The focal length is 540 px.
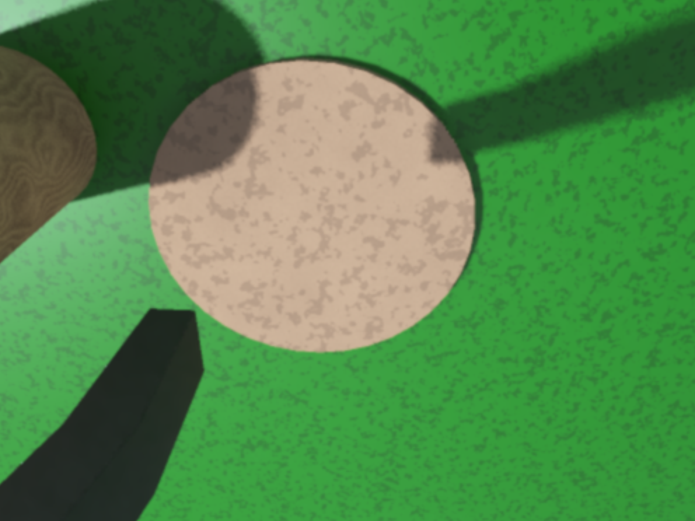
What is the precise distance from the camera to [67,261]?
17.6 cm

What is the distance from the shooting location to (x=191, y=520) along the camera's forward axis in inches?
9.64

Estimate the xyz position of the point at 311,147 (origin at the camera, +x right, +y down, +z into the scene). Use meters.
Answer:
(-0.010, -0.031, 0.149)

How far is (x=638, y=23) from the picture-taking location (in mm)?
132

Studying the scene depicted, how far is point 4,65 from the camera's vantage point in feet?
0.437

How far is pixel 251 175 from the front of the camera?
15.4cm

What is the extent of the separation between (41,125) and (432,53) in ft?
0.323

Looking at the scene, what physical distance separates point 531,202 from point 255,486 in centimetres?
16.2

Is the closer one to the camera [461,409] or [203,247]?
[203,247]

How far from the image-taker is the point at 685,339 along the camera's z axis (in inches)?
7.23

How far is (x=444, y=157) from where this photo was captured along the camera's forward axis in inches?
5.86

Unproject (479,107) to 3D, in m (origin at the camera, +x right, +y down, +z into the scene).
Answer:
(0.036, -0.042, 0.145)

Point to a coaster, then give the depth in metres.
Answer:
[311, 205], 0.158 metres

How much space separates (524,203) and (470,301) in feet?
0.125

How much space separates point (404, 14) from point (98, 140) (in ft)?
0.302

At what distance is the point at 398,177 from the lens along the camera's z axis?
15.2cm
